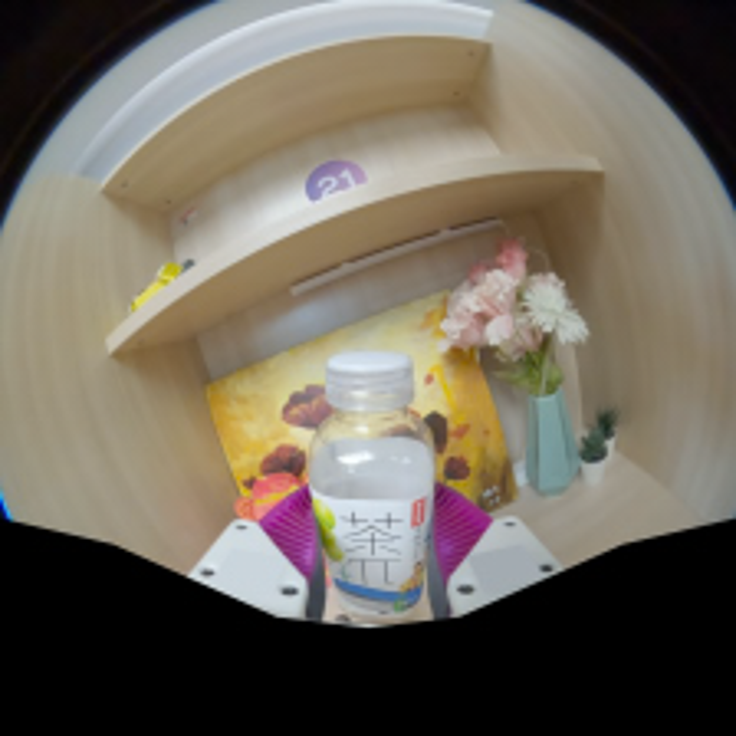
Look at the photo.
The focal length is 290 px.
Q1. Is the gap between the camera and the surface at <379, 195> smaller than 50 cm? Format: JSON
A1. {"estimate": true}

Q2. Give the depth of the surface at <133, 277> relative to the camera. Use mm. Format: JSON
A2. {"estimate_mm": 358}

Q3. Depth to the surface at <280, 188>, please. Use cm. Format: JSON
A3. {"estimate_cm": 46.1}

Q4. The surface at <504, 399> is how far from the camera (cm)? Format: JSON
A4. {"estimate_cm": 51.5}

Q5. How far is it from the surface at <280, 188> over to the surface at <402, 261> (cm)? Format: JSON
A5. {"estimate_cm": 28.0}

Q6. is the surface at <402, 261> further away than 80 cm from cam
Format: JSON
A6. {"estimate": false}

